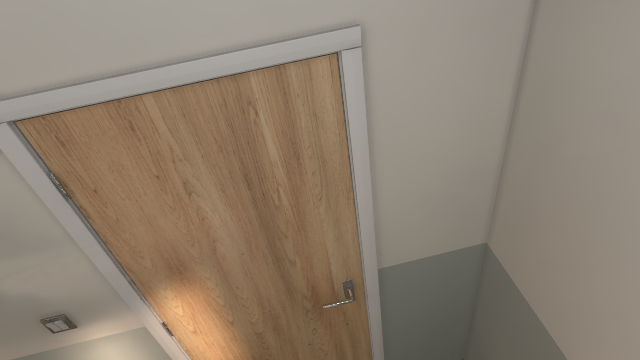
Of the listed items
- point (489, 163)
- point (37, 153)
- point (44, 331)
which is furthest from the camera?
point (44, 331)

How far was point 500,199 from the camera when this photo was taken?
137.5cm

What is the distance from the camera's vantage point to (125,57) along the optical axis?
880 millimetres

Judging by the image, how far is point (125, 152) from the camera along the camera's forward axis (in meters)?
1.028

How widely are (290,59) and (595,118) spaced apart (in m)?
0.702

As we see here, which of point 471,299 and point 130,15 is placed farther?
point 471,299

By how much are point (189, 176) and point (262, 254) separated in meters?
0.407

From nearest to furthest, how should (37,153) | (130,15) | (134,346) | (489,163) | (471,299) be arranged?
1. (130,15)
2. (37,153)
3. (489,163)
4. (134,346)
5. (471,299)

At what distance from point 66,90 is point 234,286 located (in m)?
0.854

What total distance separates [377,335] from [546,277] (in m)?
0.869

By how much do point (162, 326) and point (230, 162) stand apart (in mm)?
801

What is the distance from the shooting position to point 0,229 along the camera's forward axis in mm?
1100

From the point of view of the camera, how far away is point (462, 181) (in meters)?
1.326

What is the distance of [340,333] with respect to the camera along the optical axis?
1.790 m

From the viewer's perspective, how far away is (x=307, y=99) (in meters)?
1.031

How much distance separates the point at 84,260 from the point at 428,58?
118.1cm

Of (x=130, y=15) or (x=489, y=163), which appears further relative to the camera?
(x=489, y=163)

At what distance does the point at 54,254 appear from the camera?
1.191 metres

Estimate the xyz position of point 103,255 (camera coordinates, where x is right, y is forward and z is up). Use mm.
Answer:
(-668, 1215, -233)

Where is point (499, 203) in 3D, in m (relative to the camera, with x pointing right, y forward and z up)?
(0.633, 1.389, -0.083)

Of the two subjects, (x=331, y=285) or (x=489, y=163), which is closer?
(x=489, y=163)

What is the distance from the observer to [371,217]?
133.1 cm

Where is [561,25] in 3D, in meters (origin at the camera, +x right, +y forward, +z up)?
(0.558, 0.911, 0.357)
